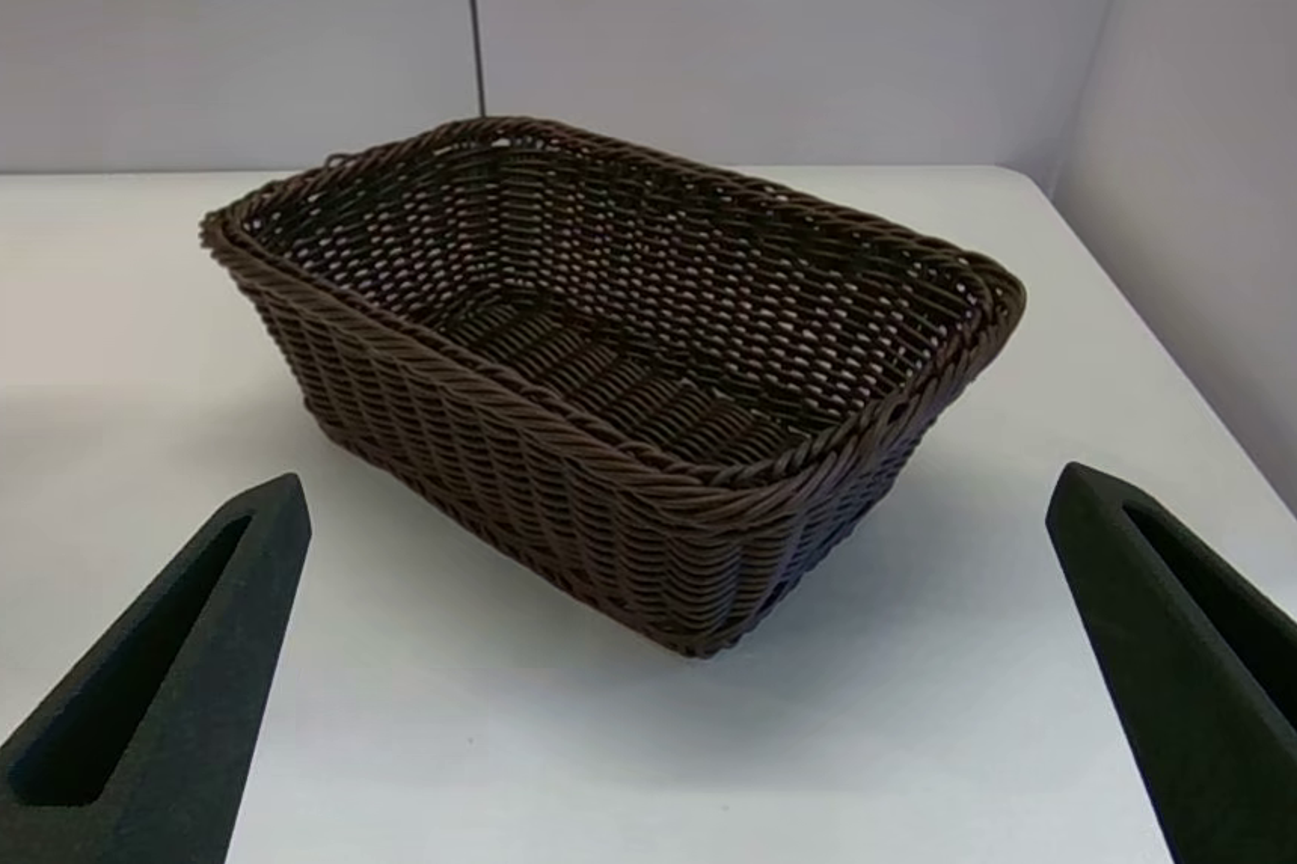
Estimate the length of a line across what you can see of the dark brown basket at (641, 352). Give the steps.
Real span ≈ 21.1 cm
Opposite edges: (455, 518), (680, 160)
Span in the image = √((680 - 455)² + (518 - 160)²) = 423 px
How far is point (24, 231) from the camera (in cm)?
72.2
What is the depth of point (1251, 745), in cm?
8.5
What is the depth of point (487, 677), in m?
0.39
